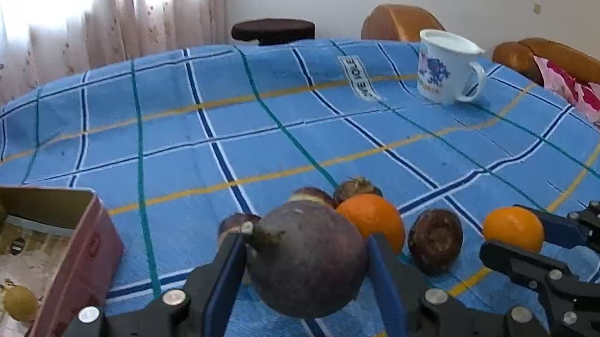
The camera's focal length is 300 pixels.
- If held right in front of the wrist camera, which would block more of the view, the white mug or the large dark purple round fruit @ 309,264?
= the white mug
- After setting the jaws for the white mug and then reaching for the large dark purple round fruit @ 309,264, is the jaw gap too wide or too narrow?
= too wide
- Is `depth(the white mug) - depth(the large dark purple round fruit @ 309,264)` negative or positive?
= positive
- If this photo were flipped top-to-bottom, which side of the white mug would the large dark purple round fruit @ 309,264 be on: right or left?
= left
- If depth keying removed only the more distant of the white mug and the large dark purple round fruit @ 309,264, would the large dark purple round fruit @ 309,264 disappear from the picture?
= no
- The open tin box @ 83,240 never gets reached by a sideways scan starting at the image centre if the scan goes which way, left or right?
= right
